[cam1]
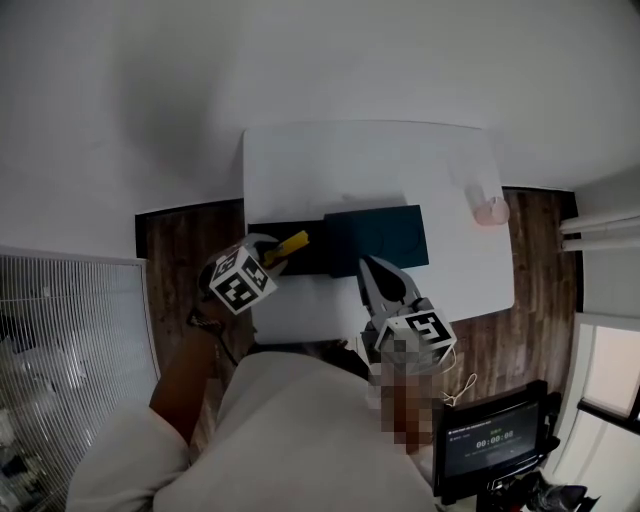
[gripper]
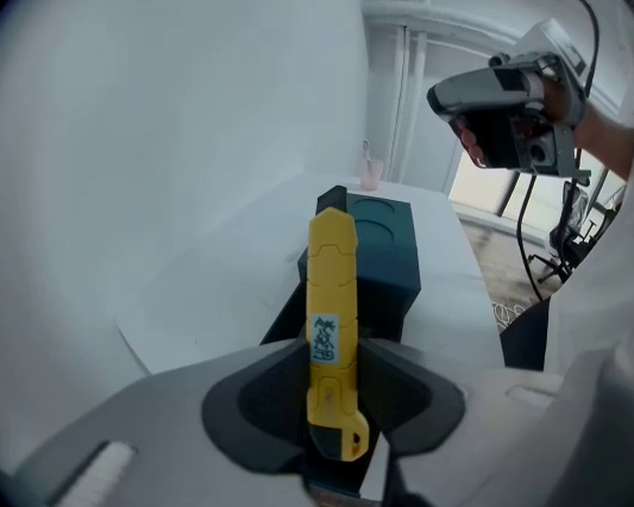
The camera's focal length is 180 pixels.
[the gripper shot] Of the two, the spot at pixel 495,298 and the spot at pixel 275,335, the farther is the spot at pixel 495,298.
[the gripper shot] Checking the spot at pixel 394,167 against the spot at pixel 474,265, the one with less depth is the spot at pixel 474,265.
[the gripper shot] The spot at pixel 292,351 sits 4 inches from the camera.
